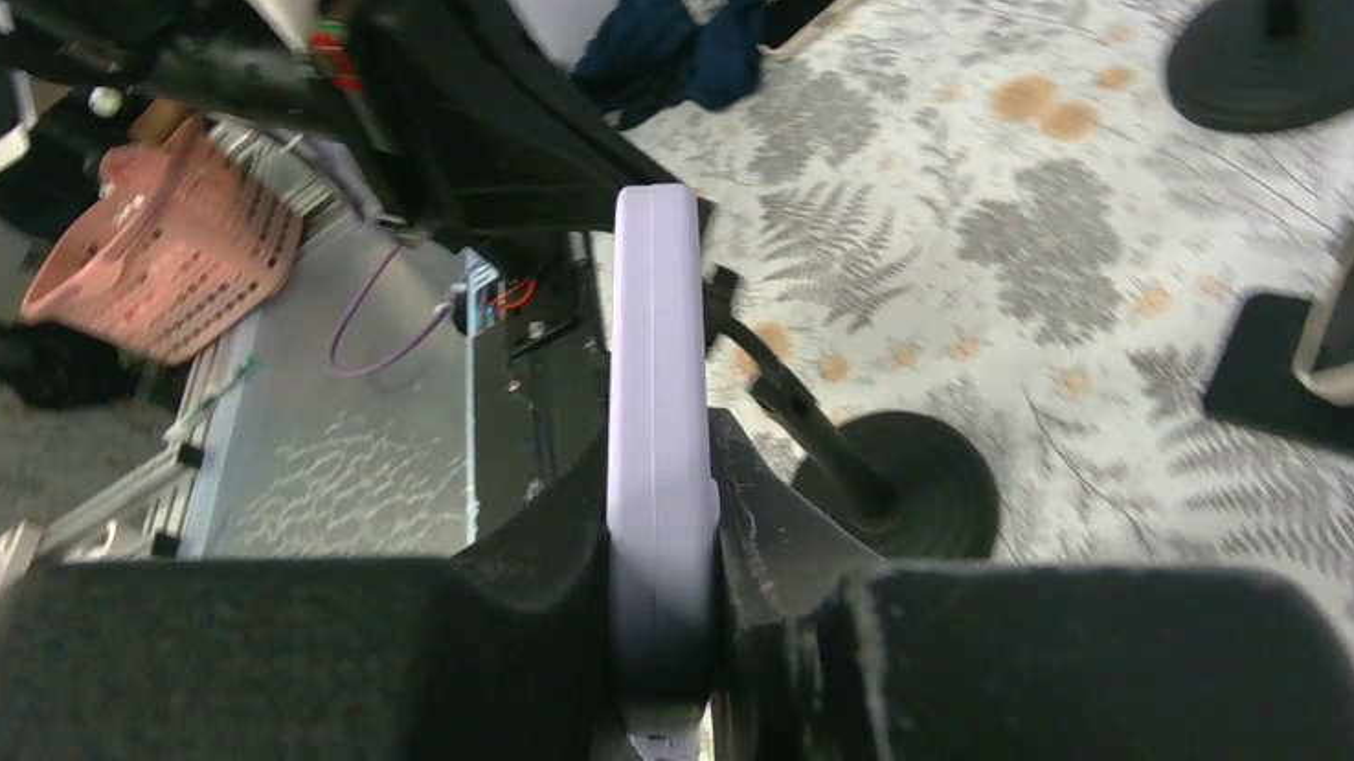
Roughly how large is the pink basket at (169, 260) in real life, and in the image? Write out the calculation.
Actual size: about 25.9 cm
Edges: (122, 346), (227, 162)
Size in pixels = sqrt((227 - 122)^2 + (346 - 162)^2) = 212 px
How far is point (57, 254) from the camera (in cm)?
97.3
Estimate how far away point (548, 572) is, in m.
0.075
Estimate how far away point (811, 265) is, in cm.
54.1
